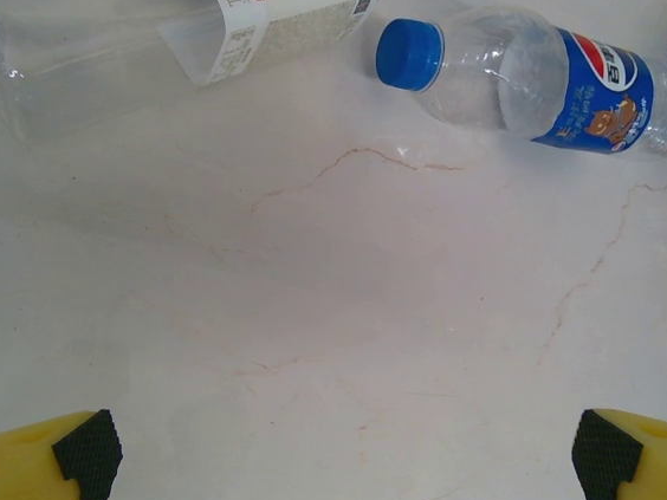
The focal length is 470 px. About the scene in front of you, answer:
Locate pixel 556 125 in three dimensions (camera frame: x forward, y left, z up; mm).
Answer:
(246, -118, 66)

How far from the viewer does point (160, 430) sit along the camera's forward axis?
161 millimetres

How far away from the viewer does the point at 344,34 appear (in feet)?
0.714

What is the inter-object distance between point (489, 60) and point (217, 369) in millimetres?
191

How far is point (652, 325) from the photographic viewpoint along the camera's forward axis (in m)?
0.312

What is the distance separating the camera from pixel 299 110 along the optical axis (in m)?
0.218

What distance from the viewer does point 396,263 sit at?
22.4 centimetres

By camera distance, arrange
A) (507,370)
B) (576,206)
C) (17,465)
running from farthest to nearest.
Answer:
(576,206) > (507,370) > (17,465)

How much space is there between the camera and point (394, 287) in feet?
0.724

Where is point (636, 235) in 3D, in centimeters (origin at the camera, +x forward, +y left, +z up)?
(32.7, -21.6, 1.0)

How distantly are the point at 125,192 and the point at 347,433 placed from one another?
0.130m

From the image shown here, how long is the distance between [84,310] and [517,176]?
0.787 feet

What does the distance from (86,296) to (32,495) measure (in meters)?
0.099

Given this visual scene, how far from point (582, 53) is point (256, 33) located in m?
0.176

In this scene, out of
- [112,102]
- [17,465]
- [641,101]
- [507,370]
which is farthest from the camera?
[641,101]

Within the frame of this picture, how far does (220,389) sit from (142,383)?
0.091ft

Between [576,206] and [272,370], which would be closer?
[272,370]

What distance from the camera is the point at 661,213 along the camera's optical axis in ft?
1.148

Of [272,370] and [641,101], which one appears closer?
[272,370]

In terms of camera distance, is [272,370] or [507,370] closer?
[272,370]

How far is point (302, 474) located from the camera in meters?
0.180

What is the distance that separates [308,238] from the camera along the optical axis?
8.08 inches

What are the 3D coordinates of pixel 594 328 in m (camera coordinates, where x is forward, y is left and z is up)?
(0.283, -0.161, -0.048)
